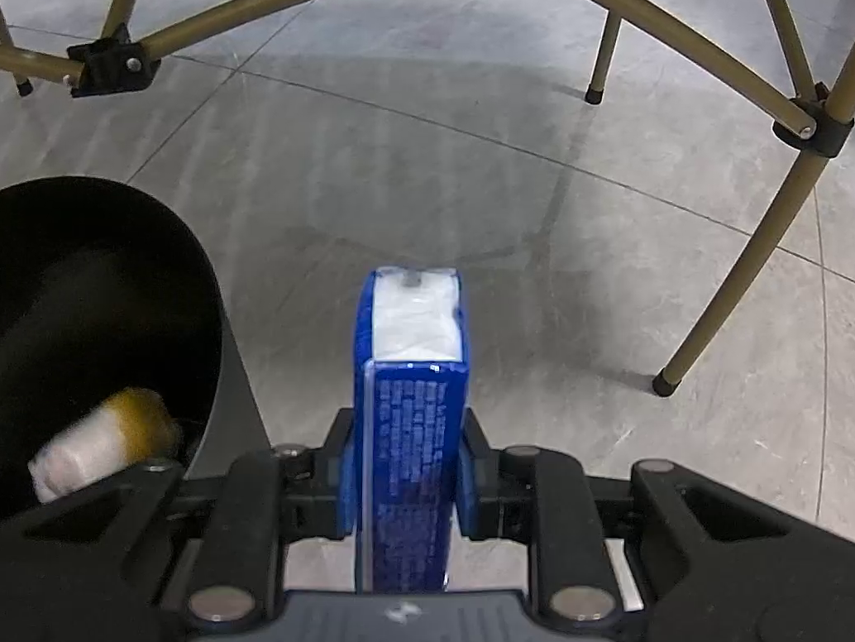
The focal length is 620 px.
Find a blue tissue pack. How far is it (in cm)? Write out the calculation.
Position in the image: (412, 401)
Opposite edges: (357, 429), (461, 430)
Apparent size = √((461 − 357)² + (430 − 429)²) = 104 px
True size ≈ 2.0 cm
Depth = focal length × true size ÷ apparent size = 620 × 2.0 ÷ 104 = 11.9 cm
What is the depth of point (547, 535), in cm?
7.1
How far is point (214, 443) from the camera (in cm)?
21.7
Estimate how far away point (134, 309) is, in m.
0.363
